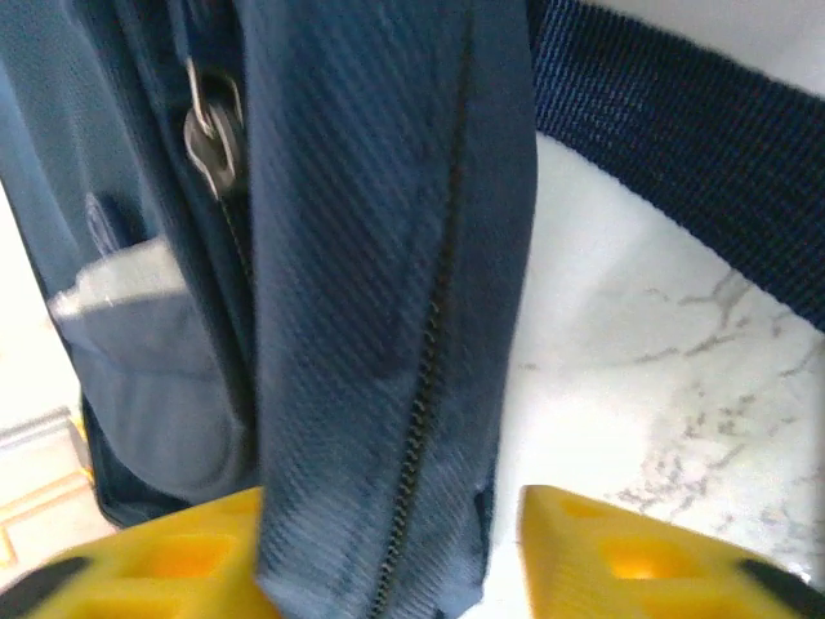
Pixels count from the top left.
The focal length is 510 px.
On the wrist cam picture, the zip located at column 428, row 386 is away from where the fingers aim, vertically, by 35 mm up.
